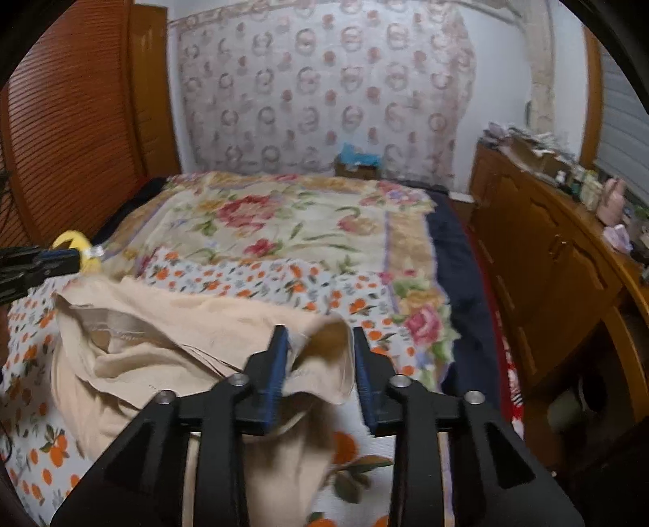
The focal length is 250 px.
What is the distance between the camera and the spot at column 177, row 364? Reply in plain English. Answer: Looks like 15.1 centimeters.
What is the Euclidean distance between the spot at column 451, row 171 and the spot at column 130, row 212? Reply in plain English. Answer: About 209.7 centimeters.
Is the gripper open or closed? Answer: The gripper is open.
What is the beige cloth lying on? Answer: On the bed
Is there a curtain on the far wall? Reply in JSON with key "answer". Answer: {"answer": "yes"}
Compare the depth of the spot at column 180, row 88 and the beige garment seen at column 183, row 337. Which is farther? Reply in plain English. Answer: That's the spot at column 180, row 88.
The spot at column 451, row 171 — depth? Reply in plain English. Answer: 162.3 centimeters from the camera.
